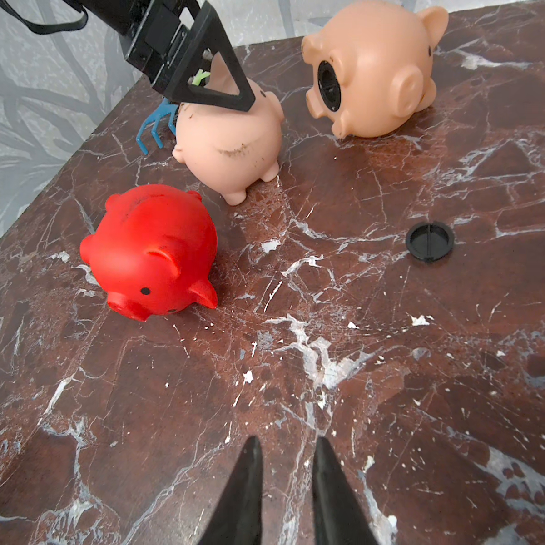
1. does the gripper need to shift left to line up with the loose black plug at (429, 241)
no
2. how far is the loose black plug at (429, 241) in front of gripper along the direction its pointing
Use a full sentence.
Along where the gripper points, the separation between its tips and the loose black plug at (429, 241) is 6.9 inches.
